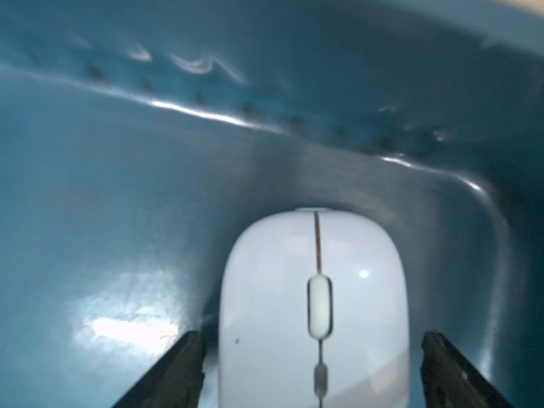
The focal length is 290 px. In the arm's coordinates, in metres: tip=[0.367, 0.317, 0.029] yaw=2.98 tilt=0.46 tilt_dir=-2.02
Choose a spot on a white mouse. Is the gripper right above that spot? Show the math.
White mouse: pixel (312, 310)
Where the gripper would land: (316, 352)
Error right in the picture ≈ -0.004 m
Error up in the picture ≈ 0.021 m
Picture right, in the arm's axes = (cos(yaw), sin(yaw)) = (cos(2.98), sin(2.98)) = (-0.987, 0.161)
Picture up, in the arm's axes = (-sin(yaw), cos(yaw)) = (-0.161, -0.987)
Move = error right * picture right + error up * picture up = -0.004 * (-0.987, 0.161) + 0.021 * (-0.161, -0.987) = (0.001, -0.021) m
New position = tip + move = (0.367, 0.317) + (0.001, -0.021) = (0.368, 0.296) m
Distance to move = sqrt(0.001^2 + (-0.021)^2) = 0.021 m
Lined up (within 0.02 m)? 0.021 >= 0.02, so no
